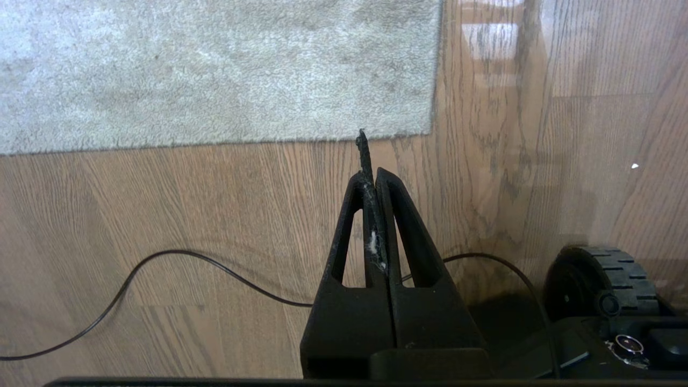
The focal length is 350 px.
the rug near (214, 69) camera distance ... 42.0 centimetres
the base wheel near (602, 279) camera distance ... 43.5 centimetres
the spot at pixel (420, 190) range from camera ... 49.4 centimetres
